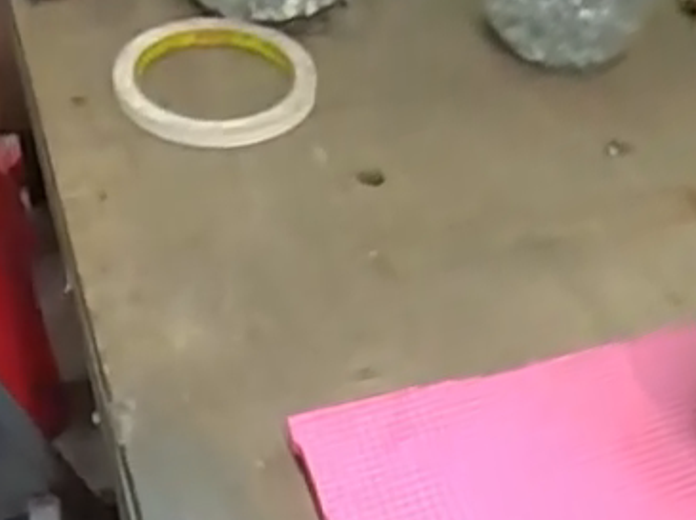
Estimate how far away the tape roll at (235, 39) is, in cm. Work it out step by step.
Opposite edges: (112, 83), (318, 83)
Physical size: about 10.3 cm
Size in the image = 318 - 112 = 206 px
Focal length: about 1100 px
Distance = focal length * physical size / size in the image = 1100 * 10.3 / 206 = 55.0 cm
